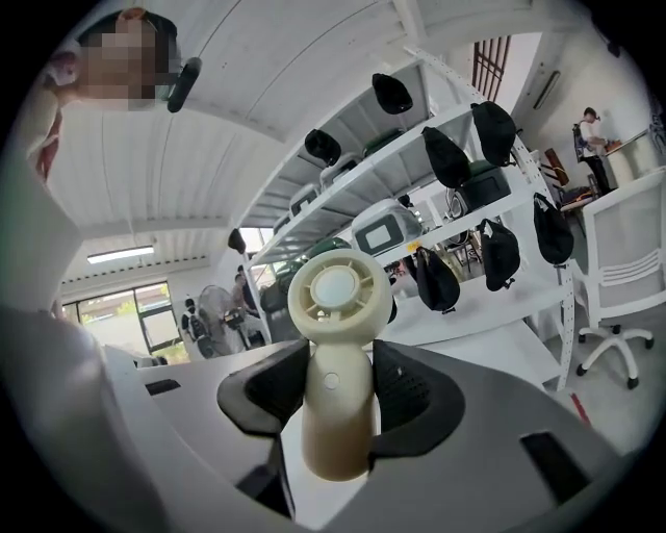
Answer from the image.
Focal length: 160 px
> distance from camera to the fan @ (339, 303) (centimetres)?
10 centimetres.
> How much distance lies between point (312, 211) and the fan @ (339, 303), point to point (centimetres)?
84 centimetres.
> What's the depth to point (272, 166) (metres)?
1.79 metres.
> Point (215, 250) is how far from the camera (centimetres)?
332 centimetres.
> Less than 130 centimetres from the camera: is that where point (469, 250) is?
Nope.
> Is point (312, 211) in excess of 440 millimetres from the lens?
Yep.
